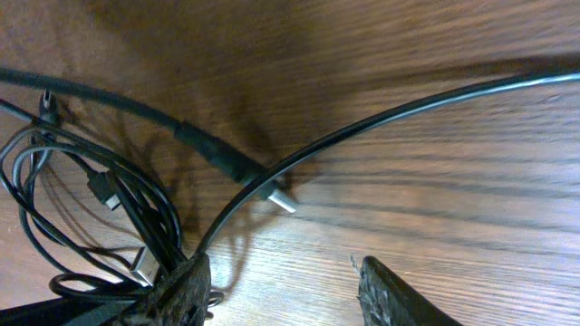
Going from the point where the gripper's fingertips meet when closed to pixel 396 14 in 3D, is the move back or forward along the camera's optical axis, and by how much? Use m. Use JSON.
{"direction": "back", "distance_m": 0.017}

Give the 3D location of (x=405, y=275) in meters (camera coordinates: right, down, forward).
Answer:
(0.047, 0.045, 0.116)

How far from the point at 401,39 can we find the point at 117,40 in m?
0.112

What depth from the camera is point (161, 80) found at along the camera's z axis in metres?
0.121

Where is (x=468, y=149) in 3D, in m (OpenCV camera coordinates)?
(0.053, -0.004, 0.086)

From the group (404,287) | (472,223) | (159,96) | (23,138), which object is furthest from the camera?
(23,138)

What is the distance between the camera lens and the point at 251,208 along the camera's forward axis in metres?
0.134

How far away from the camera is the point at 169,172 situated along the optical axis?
14.6cm

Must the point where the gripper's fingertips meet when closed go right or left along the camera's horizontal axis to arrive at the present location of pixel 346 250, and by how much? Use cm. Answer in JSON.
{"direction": "right", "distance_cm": 2.5}

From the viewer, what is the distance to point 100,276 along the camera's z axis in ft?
0.797

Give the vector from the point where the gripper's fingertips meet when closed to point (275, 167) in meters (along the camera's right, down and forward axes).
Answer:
(-0.004, -0.033, 0.017)

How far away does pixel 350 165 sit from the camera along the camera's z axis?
104mm

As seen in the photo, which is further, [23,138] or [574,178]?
[23,138]

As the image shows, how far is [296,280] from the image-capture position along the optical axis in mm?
144

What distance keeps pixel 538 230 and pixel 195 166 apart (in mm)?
130

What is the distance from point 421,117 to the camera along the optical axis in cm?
8.7

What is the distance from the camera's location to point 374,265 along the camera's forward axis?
83 millimetres

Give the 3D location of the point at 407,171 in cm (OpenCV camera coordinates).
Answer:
(3.9, 0.3, 9.6)

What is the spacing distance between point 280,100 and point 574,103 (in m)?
0.080

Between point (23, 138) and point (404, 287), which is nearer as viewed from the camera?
point (404, 287)

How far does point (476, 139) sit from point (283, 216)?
0.078 m

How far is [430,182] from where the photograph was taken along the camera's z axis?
9.5 cm

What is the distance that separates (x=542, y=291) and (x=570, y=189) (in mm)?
39

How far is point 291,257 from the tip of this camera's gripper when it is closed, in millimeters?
45

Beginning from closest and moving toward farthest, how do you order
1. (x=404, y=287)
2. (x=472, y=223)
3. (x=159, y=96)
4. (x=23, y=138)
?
(x=404, y=287)
(x=472, y=223)
(x=159, y=96)
(x=23, y=138)

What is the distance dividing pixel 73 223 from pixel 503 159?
0.267 metres

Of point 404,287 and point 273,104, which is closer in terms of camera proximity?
point 404,287
